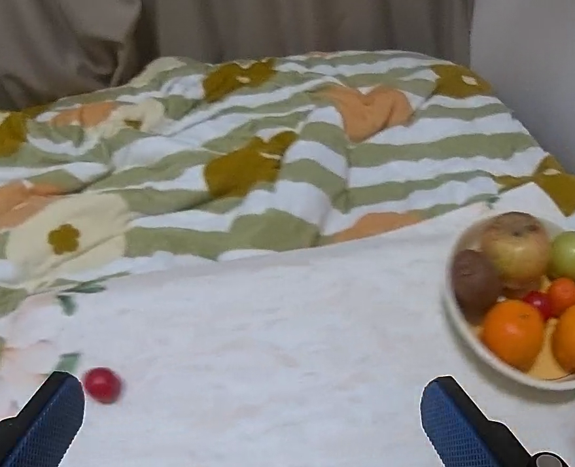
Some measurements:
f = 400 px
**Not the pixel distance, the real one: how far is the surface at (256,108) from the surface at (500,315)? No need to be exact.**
I'd say 839 millimetres.

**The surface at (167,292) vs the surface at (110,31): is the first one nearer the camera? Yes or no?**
Yes

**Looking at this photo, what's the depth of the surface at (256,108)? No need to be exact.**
It's roughly 991 millimetres from the lens.

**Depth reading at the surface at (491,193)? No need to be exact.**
Around 637 millimetres.

